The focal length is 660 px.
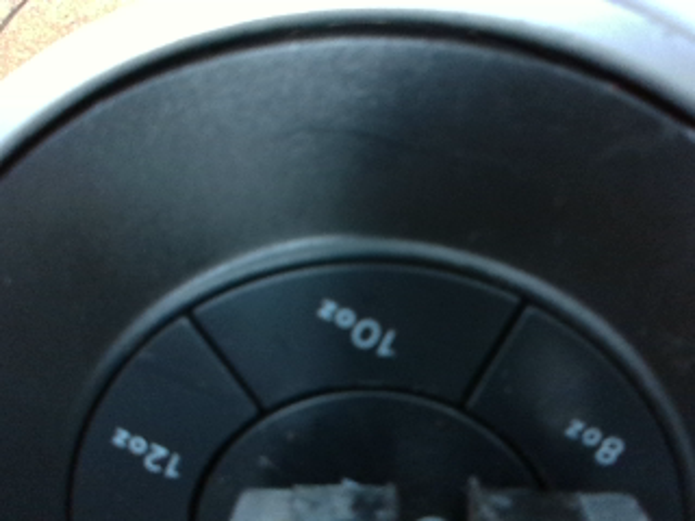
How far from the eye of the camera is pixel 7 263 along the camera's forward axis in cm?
6.5

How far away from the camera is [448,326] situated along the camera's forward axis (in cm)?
6.4

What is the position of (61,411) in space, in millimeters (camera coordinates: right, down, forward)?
(-31, 16, 69)

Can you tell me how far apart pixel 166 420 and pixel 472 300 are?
33 millimetres

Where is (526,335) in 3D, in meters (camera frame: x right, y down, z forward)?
(0.016, 0.007, 0.064)

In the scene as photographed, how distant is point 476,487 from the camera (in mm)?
68

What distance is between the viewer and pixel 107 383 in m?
0.068

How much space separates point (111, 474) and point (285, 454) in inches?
0.73

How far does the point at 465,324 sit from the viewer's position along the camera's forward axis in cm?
6.4

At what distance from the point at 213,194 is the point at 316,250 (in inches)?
0.43

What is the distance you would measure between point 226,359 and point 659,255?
0.139 ft

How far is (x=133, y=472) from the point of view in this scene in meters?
0.070

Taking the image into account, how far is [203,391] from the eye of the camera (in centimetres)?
6.7

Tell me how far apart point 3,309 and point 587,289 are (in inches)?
2.24

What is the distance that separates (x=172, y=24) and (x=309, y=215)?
0.020 metres

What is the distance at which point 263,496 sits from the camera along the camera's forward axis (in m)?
0.064

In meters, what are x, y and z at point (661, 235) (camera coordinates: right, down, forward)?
(0.028, -0.002, 0.061)

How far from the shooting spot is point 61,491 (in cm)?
7.2
